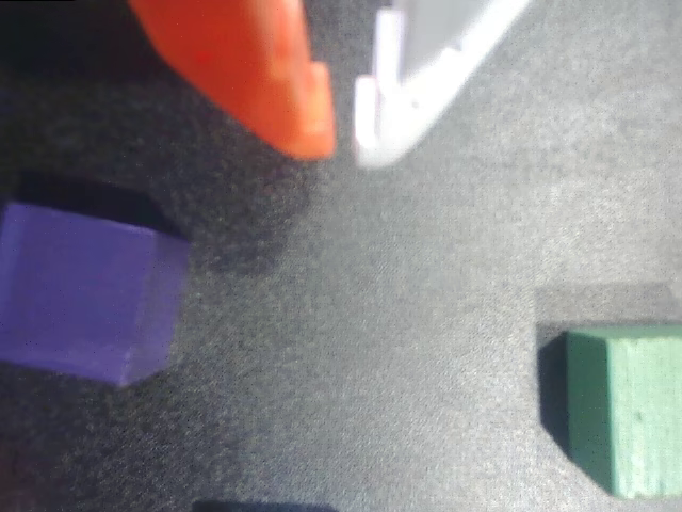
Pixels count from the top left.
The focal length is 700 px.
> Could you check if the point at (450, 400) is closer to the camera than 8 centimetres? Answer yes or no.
no
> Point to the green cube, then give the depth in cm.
(628, 410), 14 centimetres
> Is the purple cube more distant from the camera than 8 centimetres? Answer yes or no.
yes
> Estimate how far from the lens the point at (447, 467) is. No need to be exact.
15 centimetres
